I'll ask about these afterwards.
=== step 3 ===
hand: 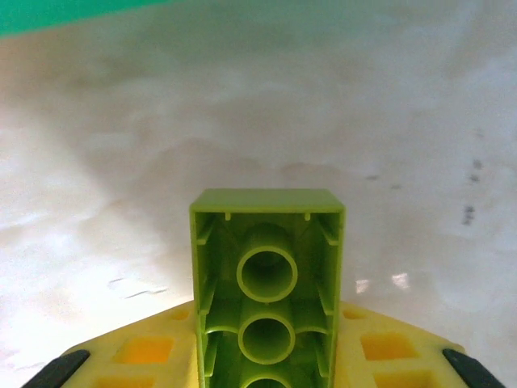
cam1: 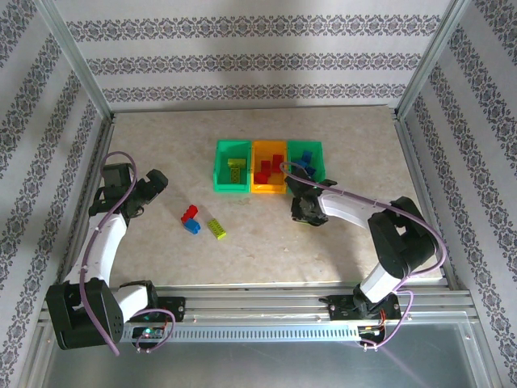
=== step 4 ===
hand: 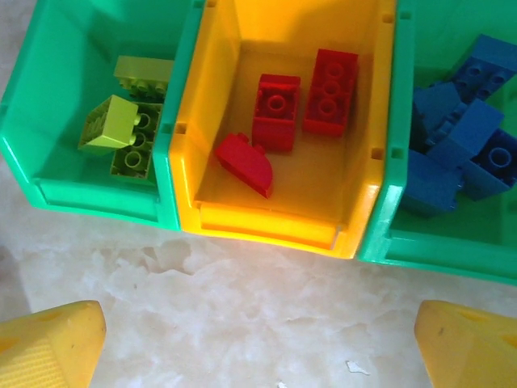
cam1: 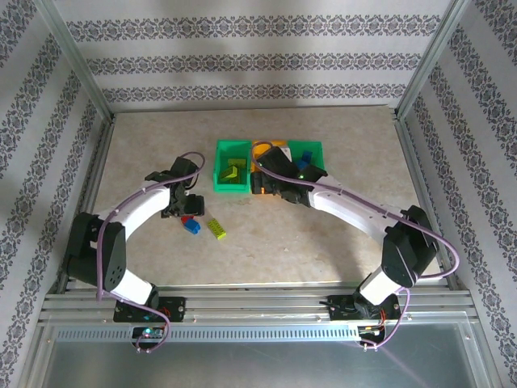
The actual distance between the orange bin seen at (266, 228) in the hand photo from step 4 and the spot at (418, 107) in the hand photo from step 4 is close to 137 mm.
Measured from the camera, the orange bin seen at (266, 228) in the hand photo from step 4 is 213 mm away.
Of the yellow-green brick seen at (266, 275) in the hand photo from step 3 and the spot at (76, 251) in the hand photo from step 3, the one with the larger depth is the spot at (76, 251) in the hand photo from step 3.
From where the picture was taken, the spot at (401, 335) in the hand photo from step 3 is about 70 mm away.
